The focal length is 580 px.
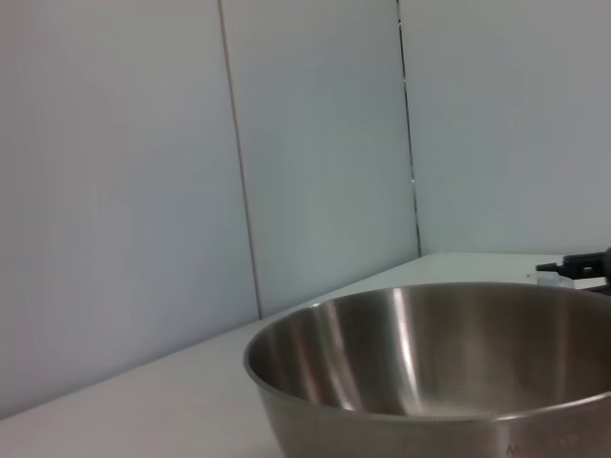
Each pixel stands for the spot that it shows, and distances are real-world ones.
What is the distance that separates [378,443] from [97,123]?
1.489 ft

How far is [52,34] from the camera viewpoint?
541 millimetres

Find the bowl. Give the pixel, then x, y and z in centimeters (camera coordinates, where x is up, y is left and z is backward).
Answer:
(434, 367), at (-9.2, -9.2, -39.5)

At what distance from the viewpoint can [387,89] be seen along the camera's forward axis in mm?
906

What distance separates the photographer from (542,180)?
828 mm

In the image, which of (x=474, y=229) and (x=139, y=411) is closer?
(x=139, y=411)

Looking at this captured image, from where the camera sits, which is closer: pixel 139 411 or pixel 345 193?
pixel 139 411

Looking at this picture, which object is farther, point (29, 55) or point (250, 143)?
point (250, 143)

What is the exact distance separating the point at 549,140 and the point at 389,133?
0.23 m

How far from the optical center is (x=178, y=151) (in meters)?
0.64

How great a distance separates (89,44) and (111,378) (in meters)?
0.33

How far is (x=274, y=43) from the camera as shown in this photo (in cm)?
73.6

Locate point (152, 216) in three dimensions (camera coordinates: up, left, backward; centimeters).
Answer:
(1.6, 15.5, -61.5)

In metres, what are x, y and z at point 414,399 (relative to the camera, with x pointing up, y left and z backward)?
(-0.112, -0.077, -0.390)

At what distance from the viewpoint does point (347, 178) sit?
0.84m

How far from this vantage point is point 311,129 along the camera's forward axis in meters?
0.79

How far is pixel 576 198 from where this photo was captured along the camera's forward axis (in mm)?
801

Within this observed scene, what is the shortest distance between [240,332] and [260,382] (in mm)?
415
